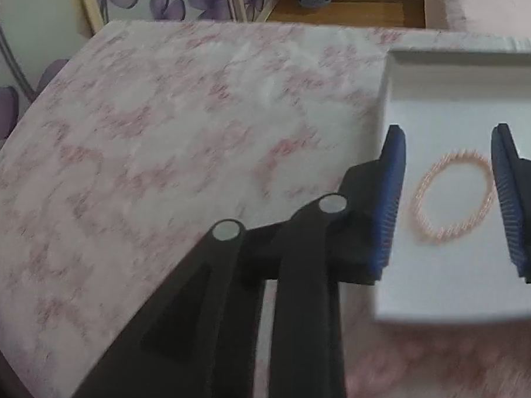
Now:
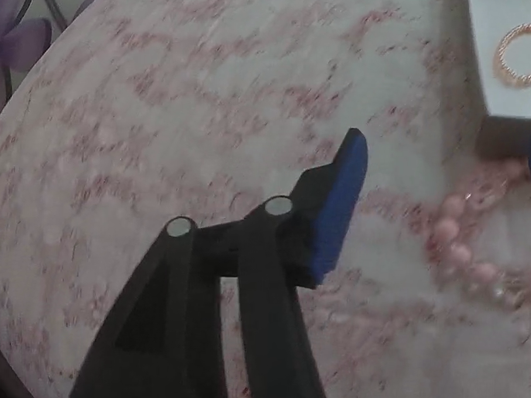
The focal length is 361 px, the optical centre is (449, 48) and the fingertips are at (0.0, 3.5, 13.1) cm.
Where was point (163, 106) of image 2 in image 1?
[95, 238]
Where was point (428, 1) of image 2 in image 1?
[349, 120]
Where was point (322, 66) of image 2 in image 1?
[230, 210]
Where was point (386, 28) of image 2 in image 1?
[297, 163]
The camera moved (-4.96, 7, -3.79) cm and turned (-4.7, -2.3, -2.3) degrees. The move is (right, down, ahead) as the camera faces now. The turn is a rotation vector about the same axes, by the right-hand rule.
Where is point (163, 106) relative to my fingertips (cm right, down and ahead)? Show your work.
Same point in image 1: (95, 238)
Lens distortion: too large to triangulate
Depth by eye ≈ 18.1 cm
Right of the camera ≈ -19.0 cm
Down from the camera ≈ 3.9 cm
From the fingertips = (right, down, depth) - fingertips = (-19.0, 3.9, 18.1) - (0.0, 3.5, 13.1) = (-19.0, 0.4, 5.0) cm
Would closing now pinch that exact spot? no
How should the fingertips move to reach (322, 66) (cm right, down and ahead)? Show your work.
Same point in image 1: (230, 210)
Lens distortion: too large to triangulate
Depth by eye ≈ 23.1 cm
Right of the camera ≈ -8.5 cm
Down from the camera ≈ 1.2 cm
From the fingertips = (right, down, depth) - fingertips = (-8.5, 1.2, 23.1) - (0.0, 3.5, 13.1) = (-8.5, -2.3, 10.0) cm
Would closing now pinch that exact spot? no
